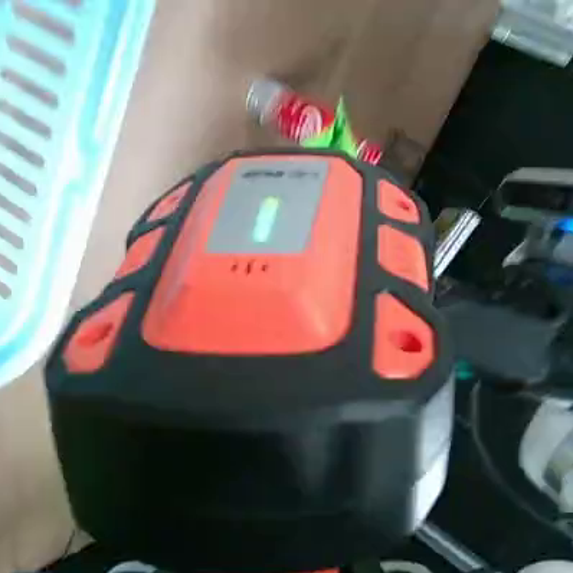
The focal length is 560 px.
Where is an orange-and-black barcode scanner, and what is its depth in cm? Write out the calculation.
Location: (251, 387)
Edges: (46, 373), (451, 354)
Span in pixels = √((451 − 46)² + (373 − 354)²) = 405 px
Real span ≈ 5.7 cm
Depth = focal length × real span / span in pixels = 560 × 5.7 / 405 = 7.9 cm
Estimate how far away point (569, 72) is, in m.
1.15
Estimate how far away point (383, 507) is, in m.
0.08
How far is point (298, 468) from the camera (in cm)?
7.1
